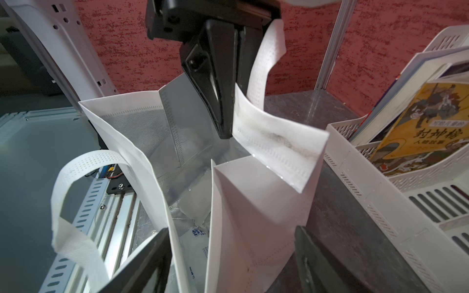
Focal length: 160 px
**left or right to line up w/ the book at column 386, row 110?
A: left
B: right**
B

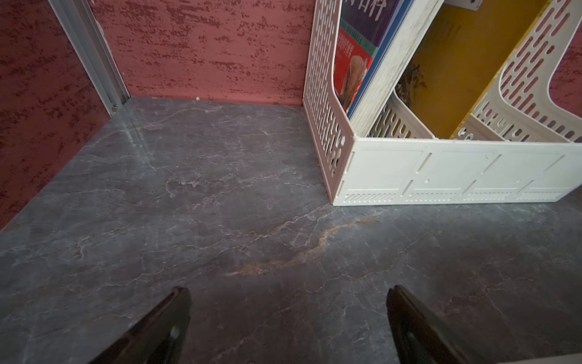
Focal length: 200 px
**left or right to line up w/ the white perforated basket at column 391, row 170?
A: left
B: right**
B

